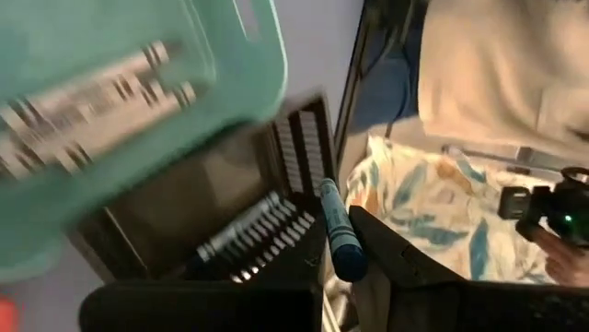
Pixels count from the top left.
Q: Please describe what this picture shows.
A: A dark gripper holds a blue crayon near a teal tray containing pale-wrapped crayons, with a dark box-like object behind it and a person partly visible beside patterned fabric.
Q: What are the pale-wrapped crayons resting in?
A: The pale-wrapped crayons are resting in the teal tray.
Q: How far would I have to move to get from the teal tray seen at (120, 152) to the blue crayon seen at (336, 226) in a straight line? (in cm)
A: about 12.5 centimetres
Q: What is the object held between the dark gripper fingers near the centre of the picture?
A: It is a blue crayon.
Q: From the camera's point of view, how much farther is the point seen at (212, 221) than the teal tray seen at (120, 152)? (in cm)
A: about 6.6 centimetres
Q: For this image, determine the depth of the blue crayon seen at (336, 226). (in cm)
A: about 8.7 centimetres
